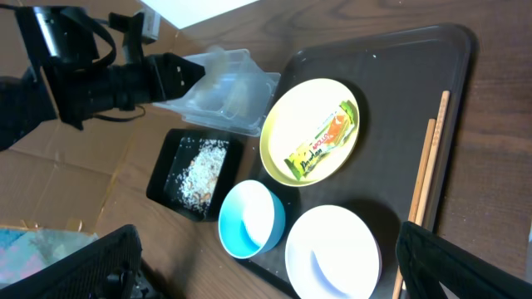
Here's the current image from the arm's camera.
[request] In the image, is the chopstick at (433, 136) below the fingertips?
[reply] no
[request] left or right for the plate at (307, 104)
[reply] right
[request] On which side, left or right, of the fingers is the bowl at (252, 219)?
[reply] left
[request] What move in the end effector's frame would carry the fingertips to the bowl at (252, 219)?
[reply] left: 2.1 cm, down: 23.2 cm, forward: 29.8 cm
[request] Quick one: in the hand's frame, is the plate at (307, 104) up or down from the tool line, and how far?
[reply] down: 5.3 cm
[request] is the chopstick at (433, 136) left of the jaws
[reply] no
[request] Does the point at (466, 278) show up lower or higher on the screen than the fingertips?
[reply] lower
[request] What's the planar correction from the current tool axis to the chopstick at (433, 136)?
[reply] right: 20.1 cm, down: 4.9 cm
